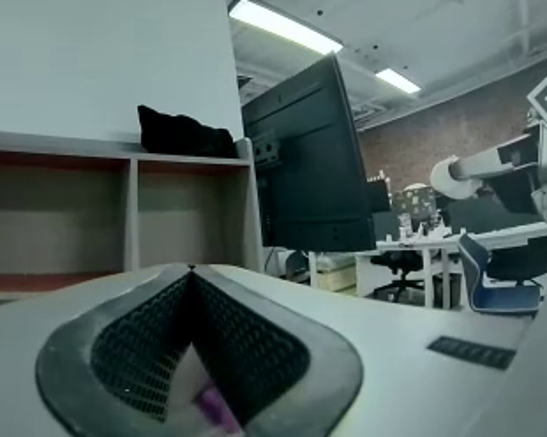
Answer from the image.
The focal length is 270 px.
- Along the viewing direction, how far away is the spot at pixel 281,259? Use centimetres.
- 424.3 cm
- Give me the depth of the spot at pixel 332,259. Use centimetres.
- 302.4 cm
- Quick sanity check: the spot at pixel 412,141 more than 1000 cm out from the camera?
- no
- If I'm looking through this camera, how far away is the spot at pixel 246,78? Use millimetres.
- 1241 mm
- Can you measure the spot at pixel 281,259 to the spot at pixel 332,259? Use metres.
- 1.330 m
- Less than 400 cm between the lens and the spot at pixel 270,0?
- yes
